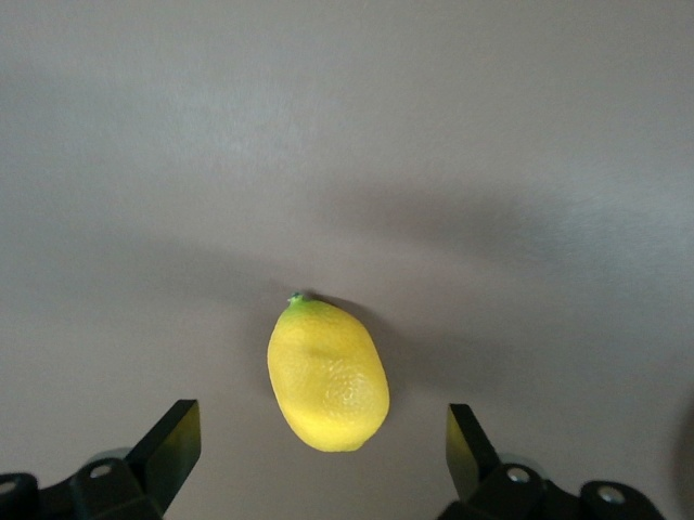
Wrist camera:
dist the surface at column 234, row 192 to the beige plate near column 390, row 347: Not found.
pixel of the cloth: No cloth visible.
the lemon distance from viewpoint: 212 mm.
